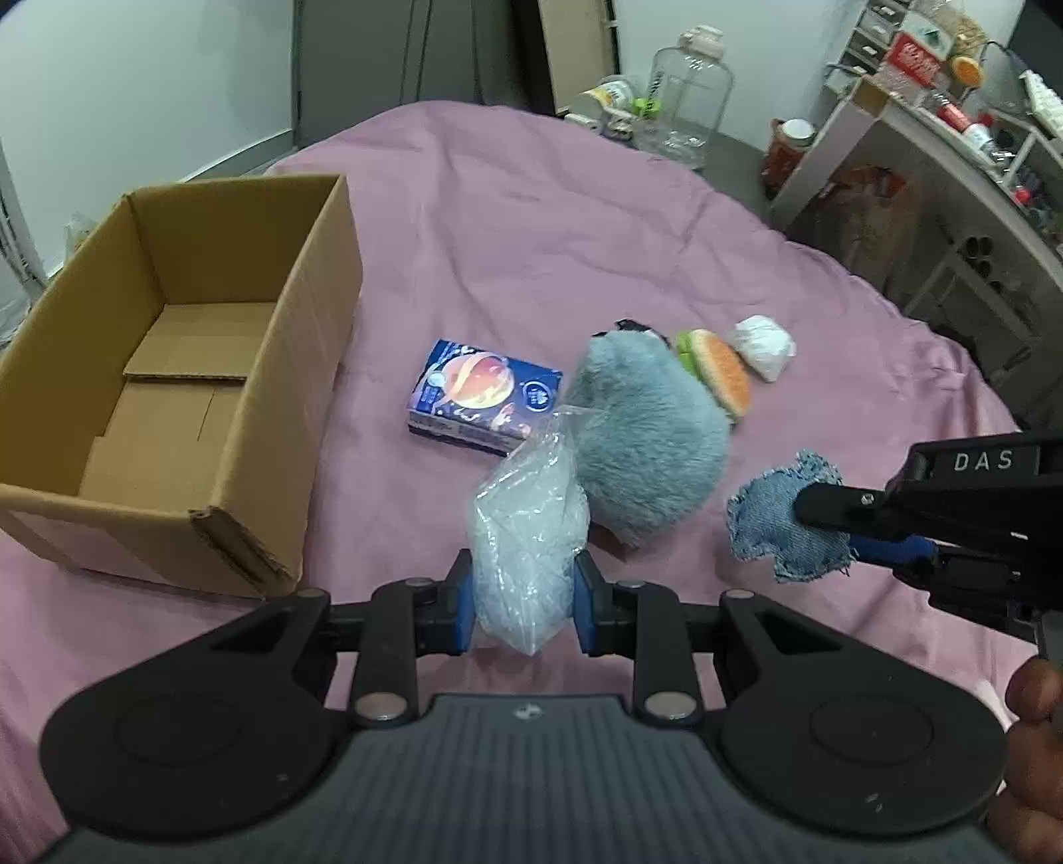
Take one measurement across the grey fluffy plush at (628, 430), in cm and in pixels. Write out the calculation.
Real size ~ 8.0 cm
Endpoints: (576, 370), (698, 509)
Size in pixels = sqrt((698 - 576)**2 + (509 - 370)**2) = 185 px
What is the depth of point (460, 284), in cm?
32.0
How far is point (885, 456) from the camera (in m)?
0.309
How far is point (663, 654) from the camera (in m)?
0.074
